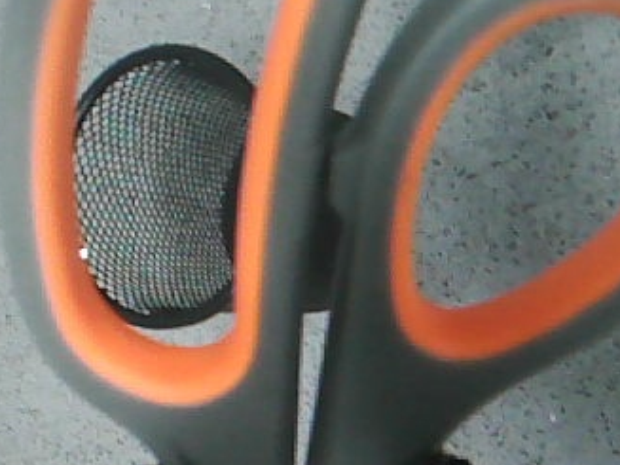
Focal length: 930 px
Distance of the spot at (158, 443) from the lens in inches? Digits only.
4.3
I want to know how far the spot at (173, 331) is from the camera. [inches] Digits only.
15.8
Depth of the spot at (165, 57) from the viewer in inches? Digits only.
11.7
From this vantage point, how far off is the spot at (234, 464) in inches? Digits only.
4.3
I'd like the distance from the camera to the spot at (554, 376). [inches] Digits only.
12.8
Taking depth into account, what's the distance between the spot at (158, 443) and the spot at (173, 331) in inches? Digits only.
11.6
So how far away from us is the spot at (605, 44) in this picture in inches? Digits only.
12.8
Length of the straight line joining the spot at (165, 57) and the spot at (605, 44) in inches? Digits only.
5.9
